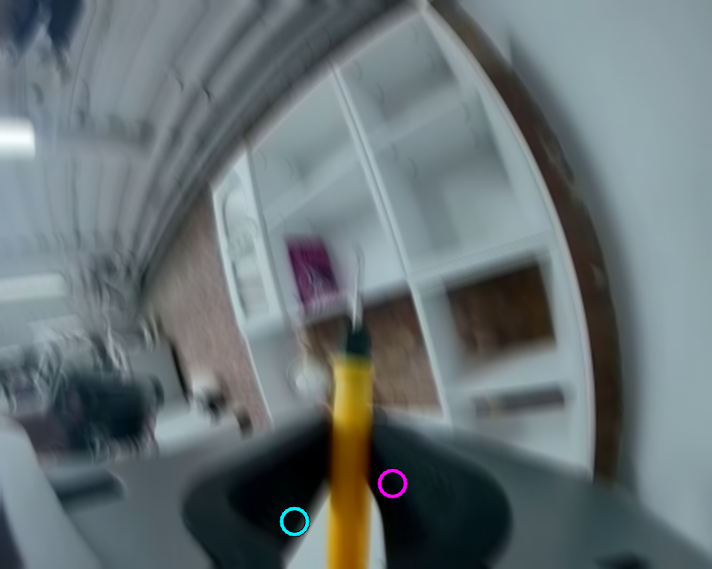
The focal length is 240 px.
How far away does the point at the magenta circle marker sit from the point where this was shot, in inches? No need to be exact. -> 3
